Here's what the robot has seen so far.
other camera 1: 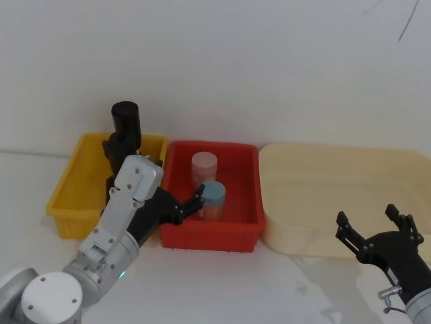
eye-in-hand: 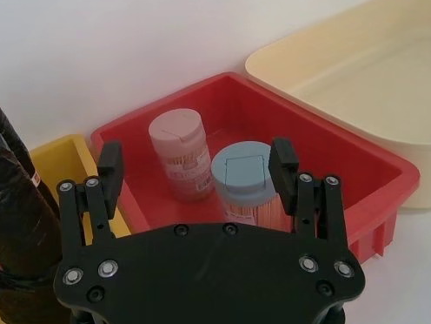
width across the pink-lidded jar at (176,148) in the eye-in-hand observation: 46 mm
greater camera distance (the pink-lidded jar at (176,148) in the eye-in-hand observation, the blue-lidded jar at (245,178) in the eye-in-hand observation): The pink-lidded jar
